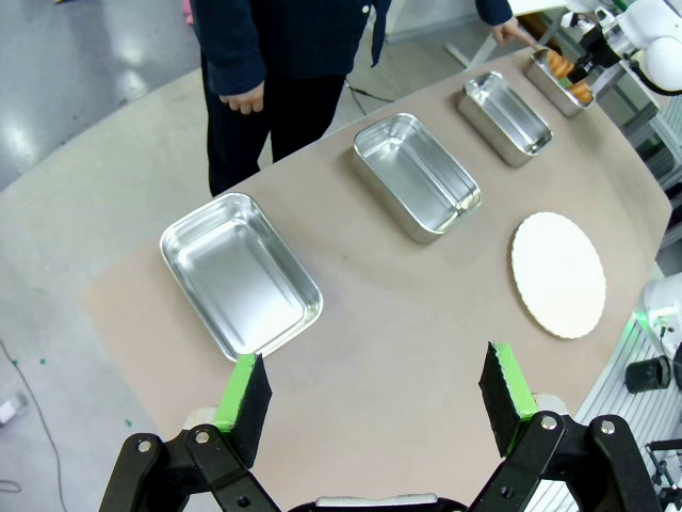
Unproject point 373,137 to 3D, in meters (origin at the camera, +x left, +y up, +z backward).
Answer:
(-0.048, 0.184, -0.551)

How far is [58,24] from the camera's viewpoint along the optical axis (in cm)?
157.3

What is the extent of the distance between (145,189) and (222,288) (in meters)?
1.191

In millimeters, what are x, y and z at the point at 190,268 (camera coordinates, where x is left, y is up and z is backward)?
(187, -8, -456)

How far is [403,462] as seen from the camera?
43.3cm

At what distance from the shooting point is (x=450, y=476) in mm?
437

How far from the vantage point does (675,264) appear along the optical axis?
1831 millimetres

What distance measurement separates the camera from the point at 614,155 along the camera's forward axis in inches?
30.12

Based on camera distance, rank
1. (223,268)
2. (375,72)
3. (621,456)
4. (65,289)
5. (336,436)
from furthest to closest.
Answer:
1. (375,72)
2. (65,289)
3. (223,268)
4. (336,436)
5. (621,456)

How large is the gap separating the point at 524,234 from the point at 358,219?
0.926ft

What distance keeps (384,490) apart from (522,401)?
0.393 metres

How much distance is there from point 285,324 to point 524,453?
0.398 metres

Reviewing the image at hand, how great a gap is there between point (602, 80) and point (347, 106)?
124.0cm

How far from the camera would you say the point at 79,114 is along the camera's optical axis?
1442mm

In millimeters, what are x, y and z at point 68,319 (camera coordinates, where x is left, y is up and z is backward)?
(996, -211, -1158)

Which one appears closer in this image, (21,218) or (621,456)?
(621,456)

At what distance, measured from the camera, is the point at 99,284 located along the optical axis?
0.425 metres

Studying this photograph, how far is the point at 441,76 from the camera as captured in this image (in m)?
1.979

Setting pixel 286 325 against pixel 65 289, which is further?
pixel 65 289

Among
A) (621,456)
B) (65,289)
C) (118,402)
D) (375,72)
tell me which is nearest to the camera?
(621,456)

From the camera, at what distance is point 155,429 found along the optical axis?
43.08 inches

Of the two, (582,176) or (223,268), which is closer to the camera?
(223,268)

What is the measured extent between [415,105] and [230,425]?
0.655 meters
